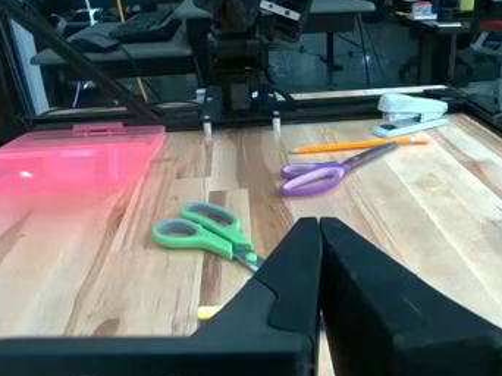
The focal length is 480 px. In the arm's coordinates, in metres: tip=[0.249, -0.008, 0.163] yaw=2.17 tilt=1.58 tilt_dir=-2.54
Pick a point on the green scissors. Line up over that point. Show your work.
Green scissors: at (204, 229)
Where the gripper would land: below the picture
Offset right in the picture ≈ -0.084 m
Offset up in the picture ≈ 0.306 m
Picture right, in the arm's axes = (cos(yaw), sin(yaw)) = (cos(2.17), sin(2.17)) = (-0.564, 0.826)
Picture up, in the arm's axes = (-sin(yaw), cos(yaw)) = (-0.826, -0.564)
Move = offset right × picture right + offset up × picture up = -0.084 × (-0.564, 0.826) + 0.306 × (-0.826, -0.564) = (-0.205, -0.242) m
New position = tip + move = (0.249, -0.008) + (-0.205, -0.242) = (0.044, -0.250) m
Length of the move = √((-0.205)² + (-0.242)²) = 0.317 m
Already lined up (within 0.02 m)? 0.317 ≥ 0.02, so no
